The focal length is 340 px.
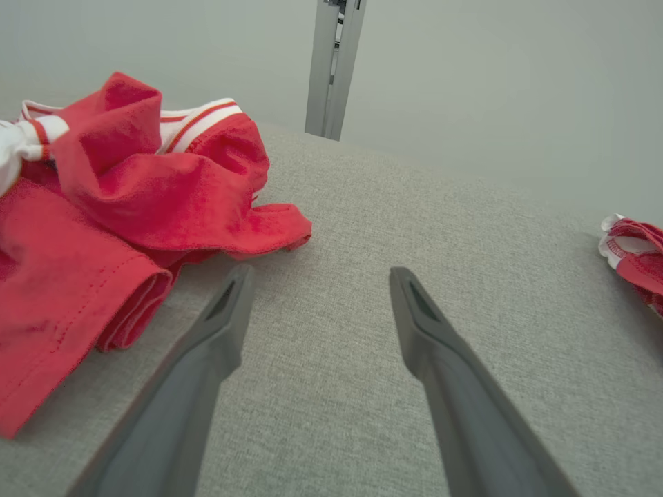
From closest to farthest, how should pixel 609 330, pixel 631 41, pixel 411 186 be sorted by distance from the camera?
pixel 609 330, pixel 411 186, pixel 631 41

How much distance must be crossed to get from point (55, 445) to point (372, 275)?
179 millimetres

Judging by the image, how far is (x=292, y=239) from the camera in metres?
0.19

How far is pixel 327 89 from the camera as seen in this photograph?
642 millimetres

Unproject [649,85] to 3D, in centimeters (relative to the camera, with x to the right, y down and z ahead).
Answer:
(49.8, -25.5, 53.7)

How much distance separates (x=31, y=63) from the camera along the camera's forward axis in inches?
28.40

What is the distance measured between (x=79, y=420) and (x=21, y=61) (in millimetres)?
1002

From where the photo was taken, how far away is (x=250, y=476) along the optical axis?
13.4 cm

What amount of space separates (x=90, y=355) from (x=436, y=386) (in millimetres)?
160

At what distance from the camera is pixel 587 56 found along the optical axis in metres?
0.53

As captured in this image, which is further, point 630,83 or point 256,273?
point 630,83

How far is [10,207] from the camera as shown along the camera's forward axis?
135 millimetres

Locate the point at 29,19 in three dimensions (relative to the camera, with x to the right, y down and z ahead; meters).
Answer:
(-0.653, -0.498, 0.657)

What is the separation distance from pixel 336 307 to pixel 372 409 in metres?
0.06

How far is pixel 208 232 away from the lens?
0.517 feet

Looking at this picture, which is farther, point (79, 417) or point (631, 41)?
point (631, 41)

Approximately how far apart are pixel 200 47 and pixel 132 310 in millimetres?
662

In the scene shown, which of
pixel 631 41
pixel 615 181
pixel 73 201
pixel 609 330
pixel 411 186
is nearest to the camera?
pixel 73 201

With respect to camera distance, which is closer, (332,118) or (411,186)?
(411,186)

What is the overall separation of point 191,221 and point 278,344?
76 mm

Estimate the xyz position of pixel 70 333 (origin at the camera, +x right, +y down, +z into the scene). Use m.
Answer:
(-0.102, 0.033, 0.124)

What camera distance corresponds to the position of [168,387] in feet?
0.21

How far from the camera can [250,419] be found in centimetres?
14.8
